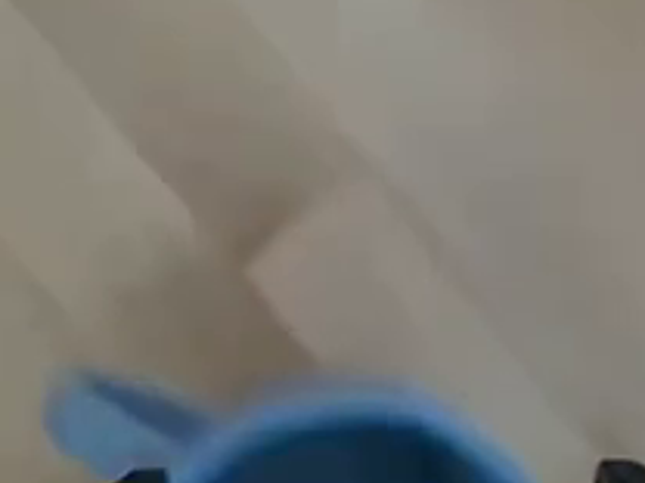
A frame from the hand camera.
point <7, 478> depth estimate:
28.3 centimeters
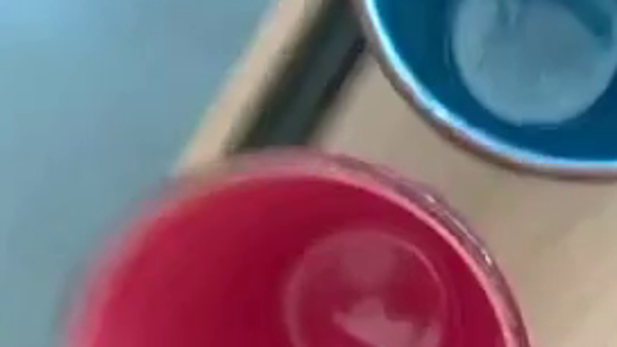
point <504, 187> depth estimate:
22.4 centimeters
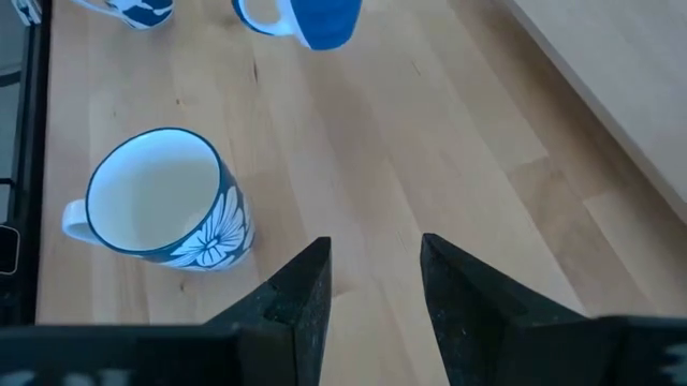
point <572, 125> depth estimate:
32.9 centimeters
